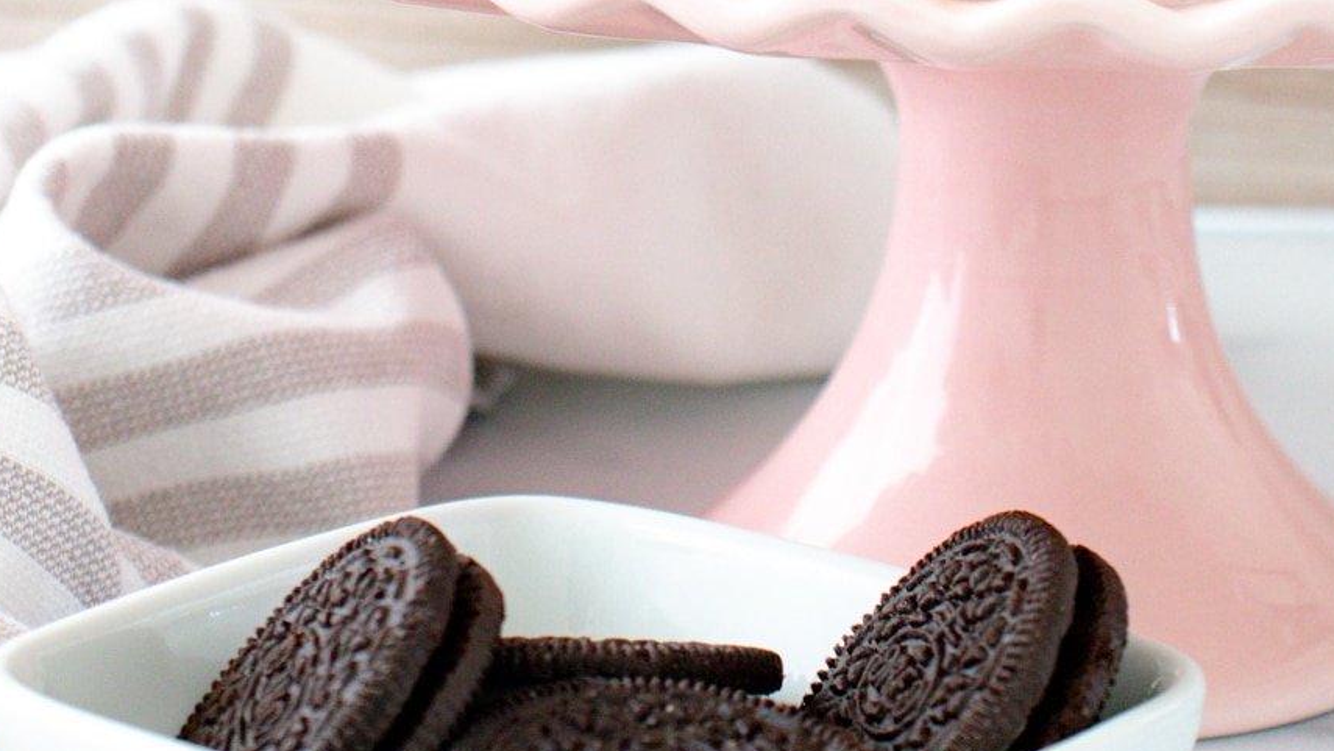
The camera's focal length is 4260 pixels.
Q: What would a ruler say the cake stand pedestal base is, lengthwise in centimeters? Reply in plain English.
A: The overall length of the cake stand pedestal base works out to 10.0 cm.
